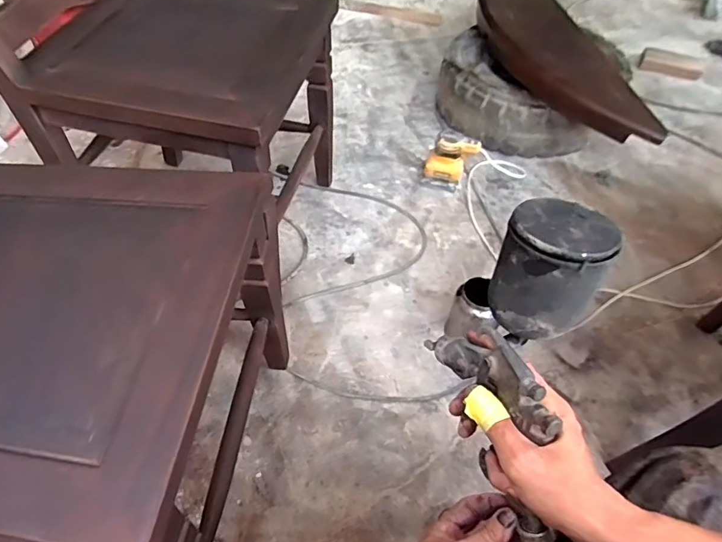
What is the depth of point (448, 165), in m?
1.302
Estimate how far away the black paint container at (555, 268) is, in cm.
37.7
